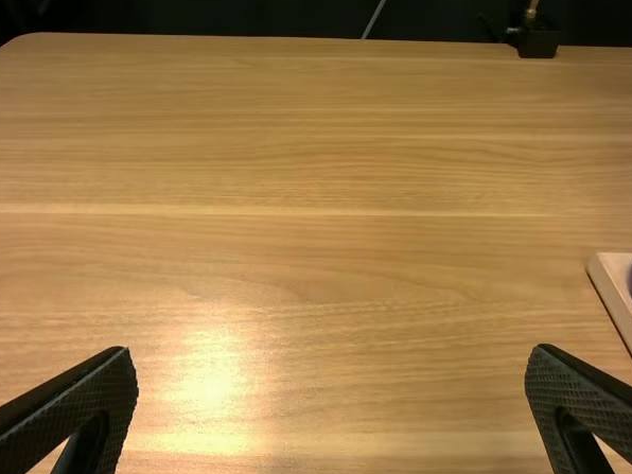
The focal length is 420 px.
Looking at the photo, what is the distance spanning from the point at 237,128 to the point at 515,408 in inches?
12.51

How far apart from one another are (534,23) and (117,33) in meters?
0.59

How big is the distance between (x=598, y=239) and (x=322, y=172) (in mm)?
214

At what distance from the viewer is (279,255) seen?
28.0 cm

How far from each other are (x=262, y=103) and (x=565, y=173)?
0.966ft

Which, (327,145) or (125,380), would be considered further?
(327,145)

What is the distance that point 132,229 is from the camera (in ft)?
0.97

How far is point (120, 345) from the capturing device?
232 mm

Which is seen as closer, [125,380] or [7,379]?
[125,380]

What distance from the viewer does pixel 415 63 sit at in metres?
0.51

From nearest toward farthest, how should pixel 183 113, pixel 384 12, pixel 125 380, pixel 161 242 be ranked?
pixel 125 380, pixel 161 242, pixel 183 113, pixel 384 12

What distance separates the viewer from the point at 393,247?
0.29 m

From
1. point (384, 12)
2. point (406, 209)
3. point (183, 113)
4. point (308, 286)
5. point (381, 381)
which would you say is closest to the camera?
point (381, 381)

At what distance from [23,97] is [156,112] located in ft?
0.49

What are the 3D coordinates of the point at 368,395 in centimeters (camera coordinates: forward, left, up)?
(21.3, -2.7, -8.1)

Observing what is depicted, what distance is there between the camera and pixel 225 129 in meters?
0.39

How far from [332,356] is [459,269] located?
0.11 meters

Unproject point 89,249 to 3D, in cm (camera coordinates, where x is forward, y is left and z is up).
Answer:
(28.2, 15.3, -0.9)

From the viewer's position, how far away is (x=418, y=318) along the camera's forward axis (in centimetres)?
24.5

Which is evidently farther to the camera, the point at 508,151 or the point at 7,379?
the point at 508,151

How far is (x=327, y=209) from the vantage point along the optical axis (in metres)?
0.31

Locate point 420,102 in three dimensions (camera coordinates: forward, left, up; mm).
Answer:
(435, -111, 144)

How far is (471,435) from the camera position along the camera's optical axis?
0.20 meters
